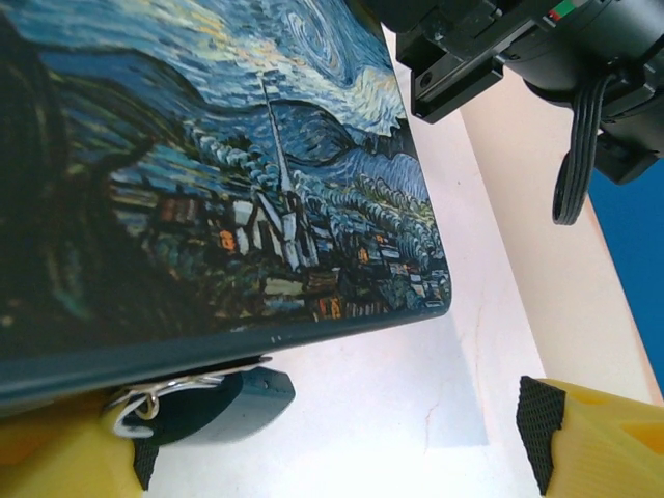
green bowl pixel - green bowl not visible
